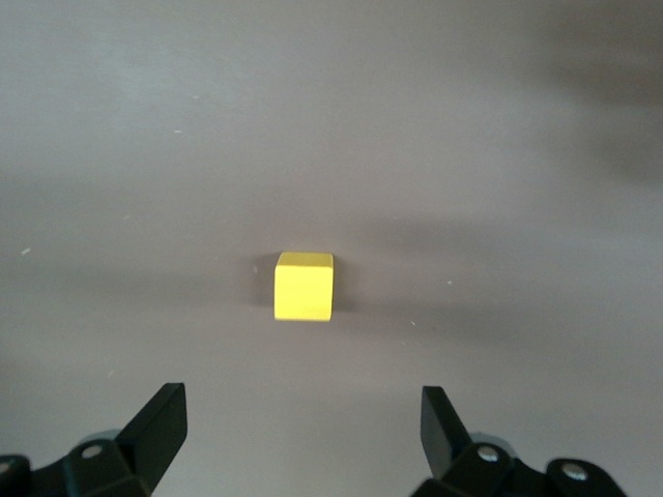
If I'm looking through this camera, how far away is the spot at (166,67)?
Roughly 34.0 cm

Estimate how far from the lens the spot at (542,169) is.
Roughly 37.0 cm

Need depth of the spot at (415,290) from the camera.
Roughly 39.8 cm

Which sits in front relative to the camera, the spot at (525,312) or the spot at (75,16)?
The spot at (75,16)

